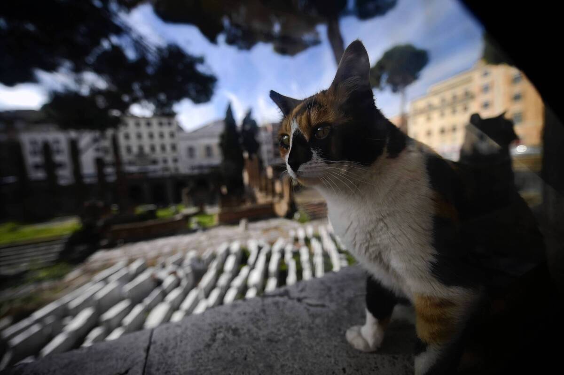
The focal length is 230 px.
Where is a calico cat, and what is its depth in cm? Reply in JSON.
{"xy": [387, 211], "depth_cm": 25.8}
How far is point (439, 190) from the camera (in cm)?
25.4
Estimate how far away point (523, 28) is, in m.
0.27
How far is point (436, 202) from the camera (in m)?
0.25
